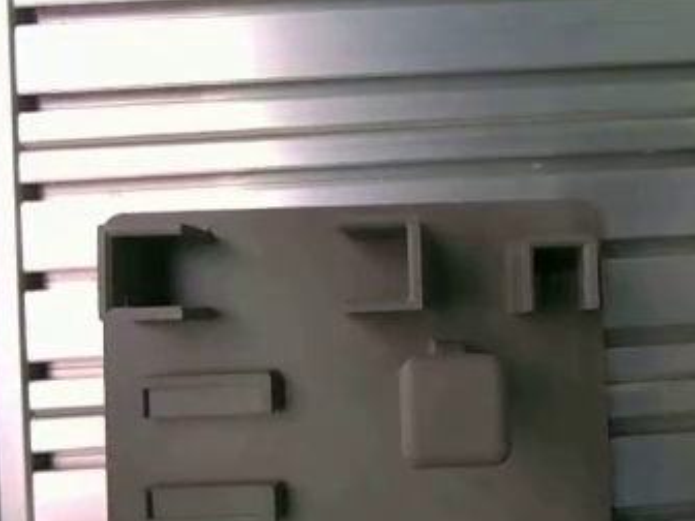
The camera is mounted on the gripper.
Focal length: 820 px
camera to the holder tray seen at (303, 443) distance pls
I need it in centimeters. Answer in JSON. Answer: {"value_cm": 35.6}
farther from camera: point (489, 145) or point (466, 439)? Answer in JSON. Answer: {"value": "point (489, 145)"}
Tell me the distance from the viewpoint to point (118, 257). I need it in centimeters. Answer in JSON. Answer: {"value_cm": 34.1}
What is the direct line distance between the holder tray seen at (303, 443) and point (54, 178) in centimeters? Answer in JSON. Answer: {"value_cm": 16.1}
From this vantage point, how far off is point (555, 366) in centimeters? Answer in JSON. Answer: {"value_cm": 34.7}
distance from point (563, 147) to point (466, 439) in centimeters? Answer in JSON. Answer: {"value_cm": 18.7}
Estimate the distance between the camera and point (54, 178). I need it in centimeters. Answer in JSON. Answer: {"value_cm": 38.4}
